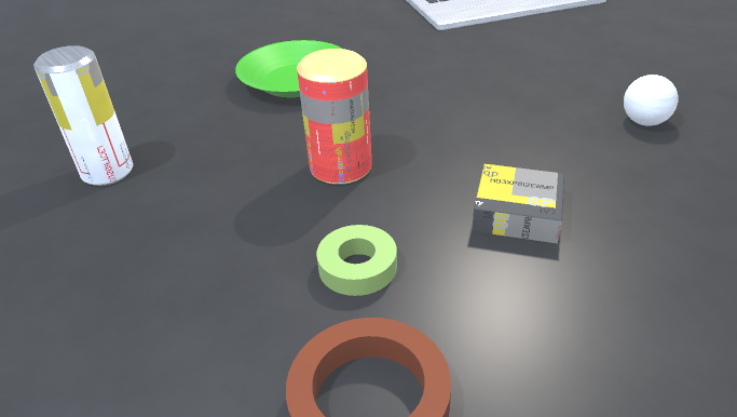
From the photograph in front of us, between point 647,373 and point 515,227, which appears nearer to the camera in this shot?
point 647,373

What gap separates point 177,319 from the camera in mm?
494

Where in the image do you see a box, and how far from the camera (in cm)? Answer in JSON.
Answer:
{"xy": [519, 203], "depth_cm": 54.4}

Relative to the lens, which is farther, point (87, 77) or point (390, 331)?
point (87, 77)

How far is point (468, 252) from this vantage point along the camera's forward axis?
1.767 ft

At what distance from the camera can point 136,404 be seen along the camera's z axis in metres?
0.434

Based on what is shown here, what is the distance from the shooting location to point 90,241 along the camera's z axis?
575mm

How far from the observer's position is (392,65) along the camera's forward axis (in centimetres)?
83.5

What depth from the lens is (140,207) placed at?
611mm

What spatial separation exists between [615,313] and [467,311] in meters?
0.117

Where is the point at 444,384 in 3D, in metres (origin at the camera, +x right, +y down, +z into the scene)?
(0.051, 0.117, 0.406)

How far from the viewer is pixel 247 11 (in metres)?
1.013

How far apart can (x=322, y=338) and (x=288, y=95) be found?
1.328 feet

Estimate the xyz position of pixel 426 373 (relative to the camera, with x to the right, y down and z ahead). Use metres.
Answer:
(0.040, 0.112, 0.413)

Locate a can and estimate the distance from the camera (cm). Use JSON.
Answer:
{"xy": [84, 113], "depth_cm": 58.9}

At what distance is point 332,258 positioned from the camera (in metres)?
0.513

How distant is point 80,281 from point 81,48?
224mm
